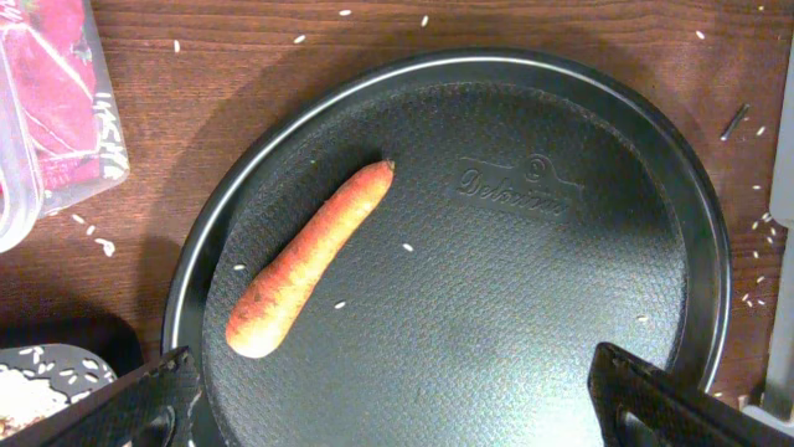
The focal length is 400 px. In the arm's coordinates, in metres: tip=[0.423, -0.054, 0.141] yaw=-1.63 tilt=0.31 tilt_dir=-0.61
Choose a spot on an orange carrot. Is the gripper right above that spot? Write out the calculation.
Orange carrot: pixel (310, 253)
Going straight down, the gripper lands at: (354, 235)
Offset right in the picture ~ -0.025 m
Offset up in the picture ~ -0.006 m
Picture right, in the arm's axes = (cos(yaw), sin(yaw)) = (cos(-1.63), sin(-1.63)) = (-0.059, -0.998)
Picture up, in the arm's axes = (-sin(yaw), cos(yaw)) = (0.998, -0.059)
Move = offset right * picture right + offset up * picture up = -0.025 * (-0.059, -0.998) + (-0.006) * (0.998, -0.059) = (-0.005, 0.025) m
New position = tip + move = (0.423, -0.054) + (-0.005, 0.025) = (0.418, -0.029) m
Length of the move = sqrt((-0.005)**2 + 0.025**2) = 0.025 m
Lined up (within 0.02 m)? 0.025 >= 0.02, so no
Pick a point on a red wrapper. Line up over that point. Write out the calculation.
Red wrapper: pixel (51, 101)
Going straight down, the gripper lands at: (354, 235)
Offset right in the picture ~ -0.142 m
Offset up in the picture ~ 0.071 m
Picture right, in the arm's axes = (cos(yaw), sin(yaw)) = (cos(-1.63), sin(-1.63)) = (-0.059, -0.998)
Picture up, in the arm's axes = (-sin(yaw), cos(yaw)) = (0.998, -0.059)
Move = offset right * picture right + offset up * picture up = -0.142 * (-0.059, -0.998) + 0.071 * (0.998, -0.059) = (0.079, 0.138) m
New position = tip + move = (0.423, -0.054) + (0.079, 0.138) = (0.502, 0.084) m
Length of the move = sqrt(0.079**2 + 0.138**2) = 0.159 m
Lined up before the move (within 0.02 m)? 0.159 >= 0.02, so no
